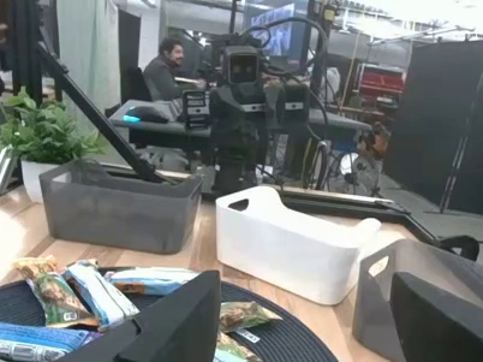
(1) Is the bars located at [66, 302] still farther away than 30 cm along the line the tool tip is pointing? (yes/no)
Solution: No
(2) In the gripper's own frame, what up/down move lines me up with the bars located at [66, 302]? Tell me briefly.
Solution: It's 14.2 cm down.
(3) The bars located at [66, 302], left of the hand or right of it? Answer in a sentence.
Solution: Horizontally, the bars located at [66, 302] is offset from the gripper to the left.
